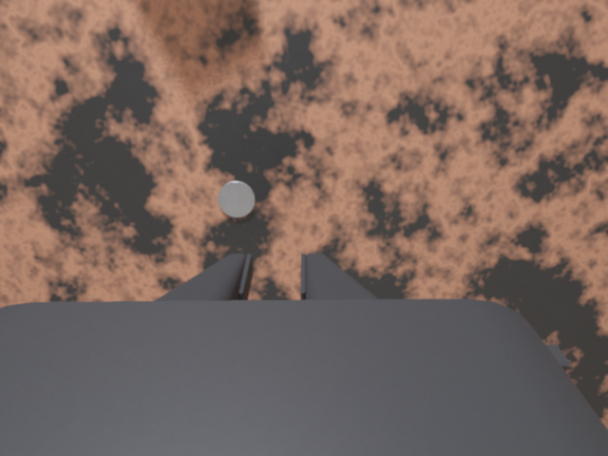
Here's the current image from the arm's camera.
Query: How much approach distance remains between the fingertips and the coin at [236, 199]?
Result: 105mm
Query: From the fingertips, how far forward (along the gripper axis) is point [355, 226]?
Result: 105mm
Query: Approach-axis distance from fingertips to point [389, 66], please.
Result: 126mm
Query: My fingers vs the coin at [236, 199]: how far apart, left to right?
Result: left by 33mm
